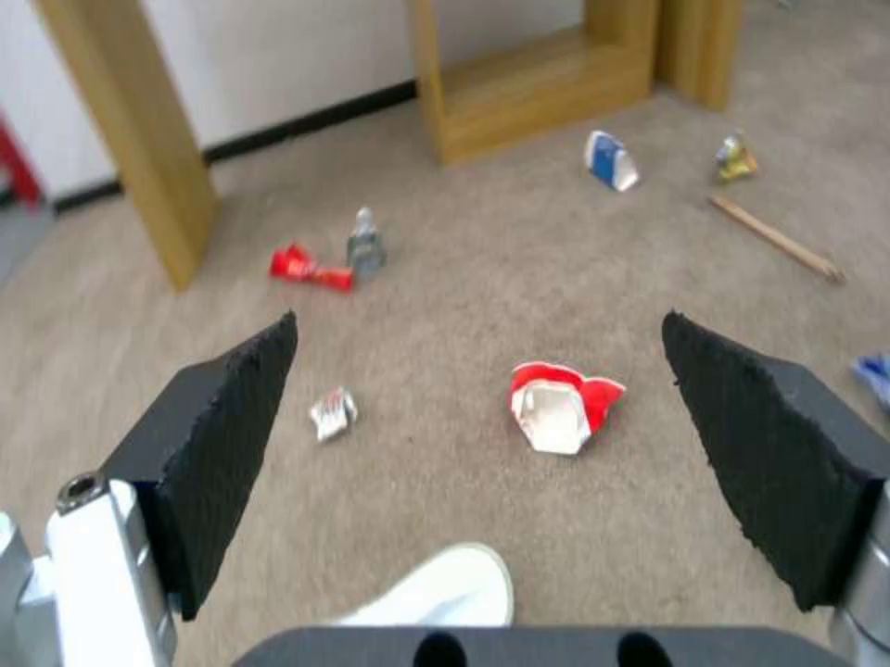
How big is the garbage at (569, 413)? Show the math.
True size ≈ 11.6 cm
Edges: (511, 397), (603, 423)
Size in the image = √((603 - 511)² + (423 - 397)²) = 96 px
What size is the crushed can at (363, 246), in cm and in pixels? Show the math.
True size ≈ 12.0 cm
Edges: (356, 218), (371, 274)
Size in the image = √((371 - 356)² + (274 - 218)²) = 58 px
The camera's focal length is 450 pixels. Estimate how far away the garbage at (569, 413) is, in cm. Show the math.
Distance from the camera = focal length × true size / size in the image = 450 × 11.6 / 96 = 54.4 cm
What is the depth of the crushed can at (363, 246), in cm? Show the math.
Distance from the camera = focal length × true size / size in the image = 450 × 12.0 / 58 = 93.1 cm
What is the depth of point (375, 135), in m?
1.364
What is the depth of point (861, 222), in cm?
73.9
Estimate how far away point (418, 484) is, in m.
0.585
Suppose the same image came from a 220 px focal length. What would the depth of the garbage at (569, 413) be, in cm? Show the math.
Distance from the camera = focal length × true size / size in the image = 220 × 11.6 / 96 = 26.6 cm
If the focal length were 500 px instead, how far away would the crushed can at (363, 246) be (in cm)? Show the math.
Distance from the camera = focal length × true size / size in the image = 500 × 12.0 / 58 = 103.4 cm
